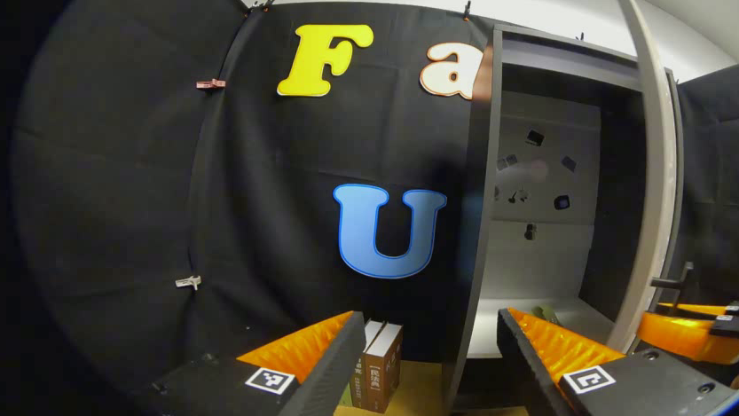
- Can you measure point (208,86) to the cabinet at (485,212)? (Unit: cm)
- My estimate is 91.6 centimeters.
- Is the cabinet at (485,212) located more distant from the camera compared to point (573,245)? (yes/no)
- No.
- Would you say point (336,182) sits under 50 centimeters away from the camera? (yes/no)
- No.
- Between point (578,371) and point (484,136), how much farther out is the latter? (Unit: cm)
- About 33.6 centimeters further away.
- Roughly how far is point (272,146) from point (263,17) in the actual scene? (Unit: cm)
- My estimate is 59.9 centimeters.
